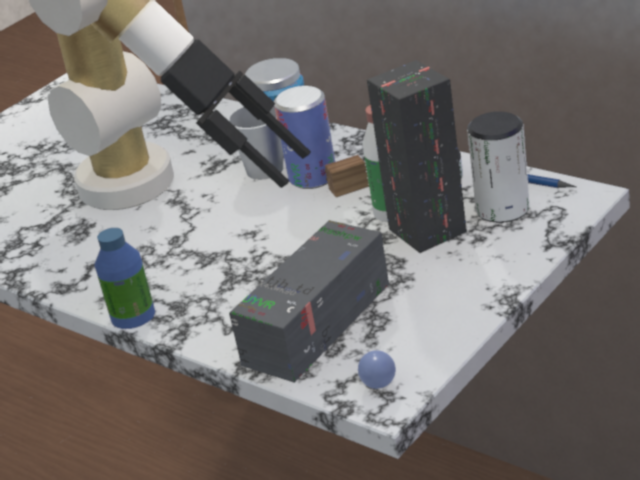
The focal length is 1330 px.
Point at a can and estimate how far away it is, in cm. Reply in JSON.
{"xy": [310, 130], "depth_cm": 170.0}
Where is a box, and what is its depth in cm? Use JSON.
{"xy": [309, 300], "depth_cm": 140.9}
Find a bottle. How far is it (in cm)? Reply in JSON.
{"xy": [123, 281], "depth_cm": 151.0}
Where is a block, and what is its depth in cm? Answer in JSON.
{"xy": [346, 176], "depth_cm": 171.0}
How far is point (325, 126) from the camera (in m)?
1.714
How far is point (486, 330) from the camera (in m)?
1.440
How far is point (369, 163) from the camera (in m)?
1.618
